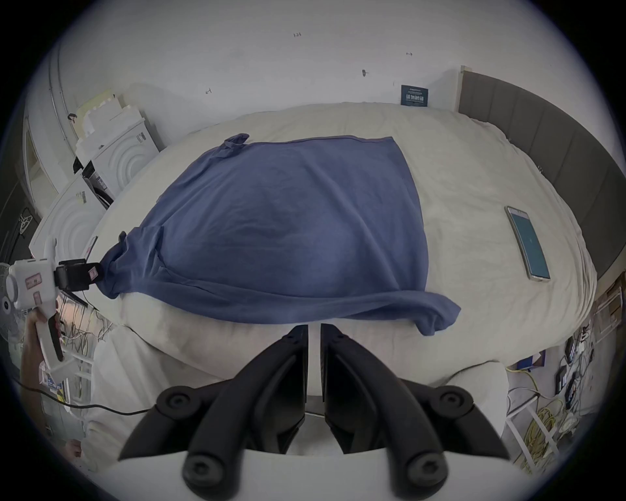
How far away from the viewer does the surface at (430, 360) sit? I'd say 14.8 centimetres.
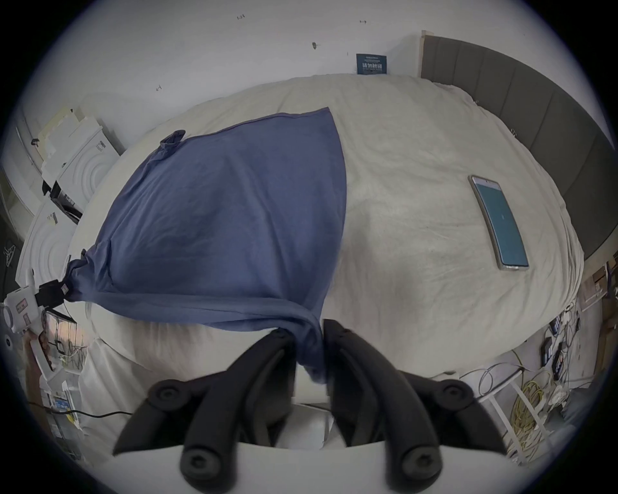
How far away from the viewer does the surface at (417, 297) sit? I'd say 15.6 centimetres.
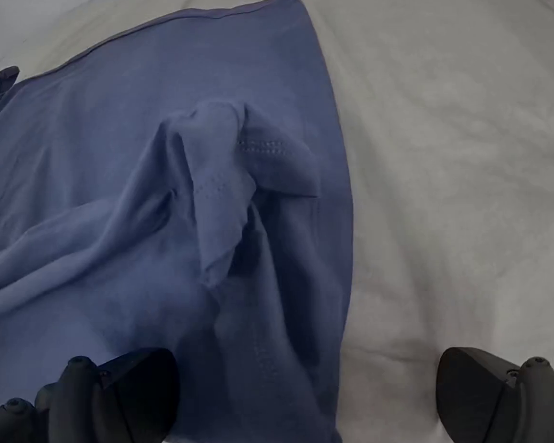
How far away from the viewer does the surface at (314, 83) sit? I'd say 14.6 centimetres.
